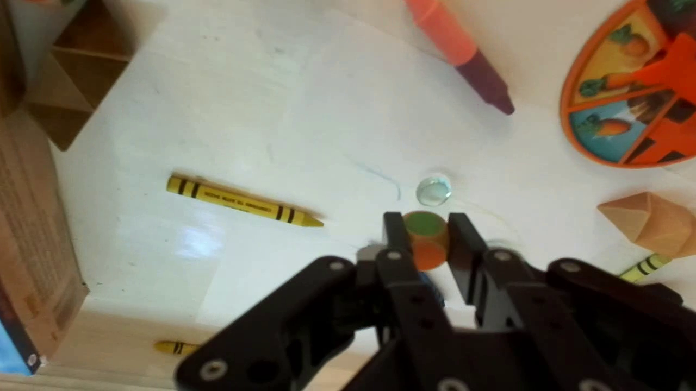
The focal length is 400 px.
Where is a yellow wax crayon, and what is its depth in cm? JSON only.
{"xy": [242, 201], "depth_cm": 21.5}
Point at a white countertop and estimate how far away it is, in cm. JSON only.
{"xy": [238, 120], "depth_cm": 18.2}
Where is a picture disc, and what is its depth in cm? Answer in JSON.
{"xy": [604, 103], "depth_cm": 17.1}
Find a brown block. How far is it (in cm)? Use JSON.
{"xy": [81, 76], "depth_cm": 14.7}
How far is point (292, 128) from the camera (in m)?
0.185
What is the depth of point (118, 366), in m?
0.331
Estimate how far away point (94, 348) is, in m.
0.336
